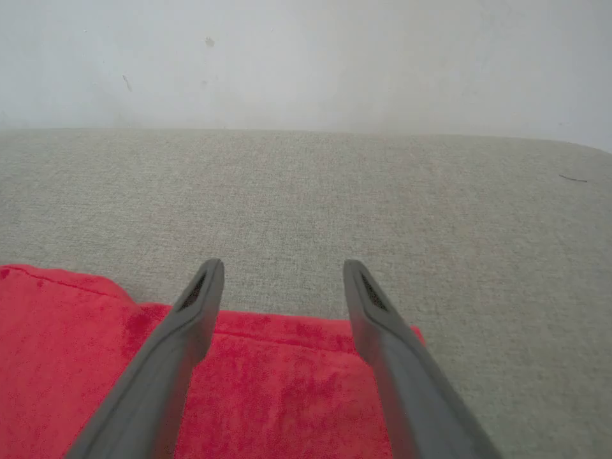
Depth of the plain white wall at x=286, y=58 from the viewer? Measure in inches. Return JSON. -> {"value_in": 14.4}
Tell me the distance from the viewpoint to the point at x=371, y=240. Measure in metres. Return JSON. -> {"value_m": 0.189}
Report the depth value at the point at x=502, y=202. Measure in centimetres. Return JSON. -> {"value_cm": 22.4}
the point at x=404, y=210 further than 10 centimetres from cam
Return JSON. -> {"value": true}
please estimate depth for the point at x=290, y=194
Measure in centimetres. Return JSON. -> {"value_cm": 21.8}
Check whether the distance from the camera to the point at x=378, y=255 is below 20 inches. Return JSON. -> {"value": true}
